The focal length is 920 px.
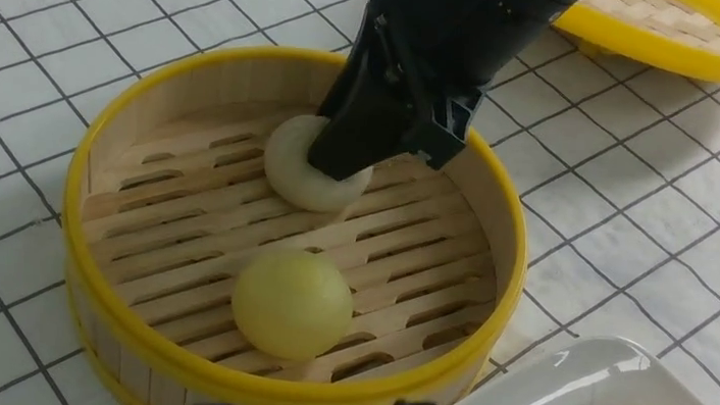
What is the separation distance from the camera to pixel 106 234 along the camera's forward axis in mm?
458

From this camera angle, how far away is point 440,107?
40.2 centimetres

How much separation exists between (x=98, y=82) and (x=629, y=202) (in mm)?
337

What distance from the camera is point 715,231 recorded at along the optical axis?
58.2 centimetres

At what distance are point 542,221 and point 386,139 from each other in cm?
15.0

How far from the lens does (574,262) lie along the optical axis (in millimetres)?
541

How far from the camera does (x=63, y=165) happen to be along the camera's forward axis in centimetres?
51.7

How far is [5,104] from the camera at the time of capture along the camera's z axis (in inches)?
21.21

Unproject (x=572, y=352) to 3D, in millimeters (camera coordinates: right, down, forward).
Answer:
(105, 75, 468)

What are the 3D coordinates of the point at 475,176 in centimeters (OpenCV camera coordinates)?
(6.2, -1.4, 50.2)

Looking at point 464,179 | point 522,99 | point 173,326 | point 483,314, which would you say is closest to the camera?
point 173,326

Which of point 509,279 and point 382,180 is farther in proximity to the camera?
point 382,180

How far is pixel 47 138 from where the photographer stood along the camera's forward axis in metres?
0.53

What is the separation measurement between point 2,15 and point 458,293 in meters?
0.35

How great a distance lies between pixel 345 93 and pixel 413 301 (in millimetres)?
111

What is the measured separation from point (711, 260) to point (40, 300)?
1.258 feet

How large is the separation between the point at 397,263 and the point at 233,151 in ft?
0.37

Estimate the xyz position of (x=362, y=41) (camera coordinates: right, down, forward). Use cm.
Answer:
(0.1, -7.6, 43.7)

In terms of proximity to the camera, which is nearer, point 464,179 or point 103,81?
point 464,179

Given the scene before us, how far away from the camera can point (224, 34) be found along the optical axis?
0.62 m

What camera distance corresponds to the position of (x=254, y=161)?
1.673 feet

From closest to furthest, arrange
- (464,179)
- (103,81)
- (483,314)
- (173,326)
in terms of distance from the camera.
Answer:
(173,326), (483,314), (464,179), (103,81)

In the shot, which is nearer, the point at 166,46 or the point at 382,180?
the point at 382,180
